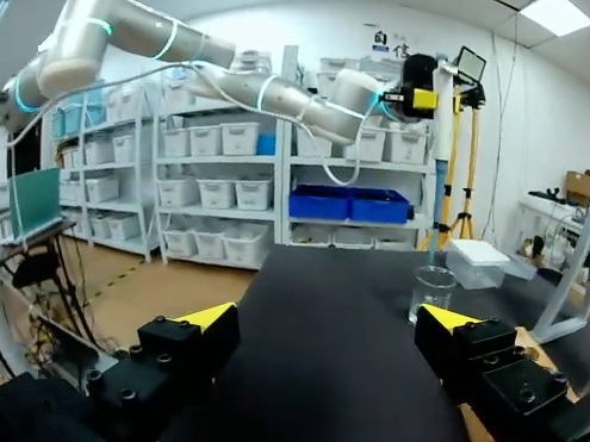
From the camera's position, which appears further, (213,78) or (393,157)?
(393,157)

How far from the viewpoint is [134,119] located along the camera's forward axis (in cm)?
188.3

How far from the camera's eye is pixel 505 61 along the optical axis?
1.528m

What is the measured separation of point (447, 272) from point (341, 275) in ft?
0.734

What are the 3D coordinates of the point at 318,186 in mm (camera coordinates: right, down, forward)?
(210, -309, 2228)

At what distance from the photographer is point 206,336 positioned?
0.267 feet

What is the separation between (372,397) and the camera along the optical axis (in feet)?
0.701

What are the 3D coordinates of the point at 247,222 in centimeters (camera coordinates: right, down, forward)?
(-41.8, 1.0, 217.6)

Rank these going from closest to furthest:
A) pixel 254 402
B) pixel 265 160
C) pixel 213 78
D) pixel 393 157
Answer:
1. pixel 254 402
2. pixel 213 78
3. pixel 393 157
4. pixel 265 160

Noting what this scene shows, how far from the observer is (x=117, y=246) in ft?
7.438

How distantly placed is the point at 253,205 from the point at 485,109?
7.777ft

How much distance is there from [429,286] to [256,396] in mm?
255

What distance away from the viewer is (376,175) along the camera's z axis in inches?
84.58

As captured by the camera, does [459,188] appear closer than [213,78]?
No

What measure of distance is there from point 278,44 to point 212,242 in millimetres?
1904

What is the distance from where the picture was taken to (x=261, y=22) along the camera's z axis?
1.932 m

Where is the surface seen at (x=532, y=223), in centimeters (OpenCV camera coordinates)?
(249.4, 3.3, 178.4)

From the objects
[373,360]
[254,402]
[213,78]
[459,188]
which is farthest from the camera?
[459,188]

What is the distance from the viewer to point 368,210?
1.657 metres

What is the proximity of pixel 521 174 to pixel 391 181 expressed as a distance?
1.544 meters

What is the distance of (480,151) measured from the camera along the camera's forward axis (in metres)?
1.868

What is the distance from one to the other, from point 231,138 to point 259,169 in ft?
1.864

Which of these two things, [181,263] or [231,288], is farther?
[181,263]
